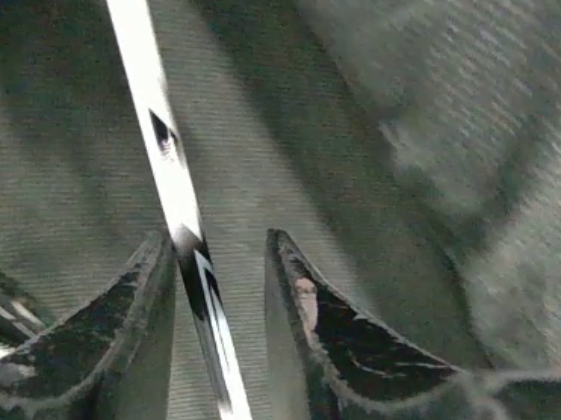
<question>Find the distance between pixel (471, 393) and the camera. Tell me briefly.</question>
<answer>Around 3.7 centimeters.</answer>
<question>I'd like the distance from the camera to pixel (165, 251). Tell me briefly.</question>
<answer>It's about 12.9 centimeters away.</answer>
<question>Compare pixel (115, 378) with pixel (71, 299): which one is closer to the camera? Tell me briefly.</question>
<answer>Pixel (115, 378) is closest.</answer>
<question>How much distance separates the camera from pixel (108, 308)? Tell me briefly.</question>
<answer>Around 9.6 centimeters.</answer>
<question>I need to know: is pixel (114, 372) over 12 centimeters from the camera?</question>
<answer>no</answer>
<question>Estimate the real-world distance between pixel (71, 299) and pixel (108, 308). Tell me briefly.</question>
<answer>That's roughly 9.3 centimeters.</answer>
<question>In this picture, how far from the camera is pixel (359, 367)? Tell me briefly.</question>
<answer>7.6 centimeters, roughly.</answer>
<question>Calculate the distance from pixel (359, 367) to pixel (165, 251). Tell me briefly.</question>
<answer>It's about 6.2 centimeters.</answer>
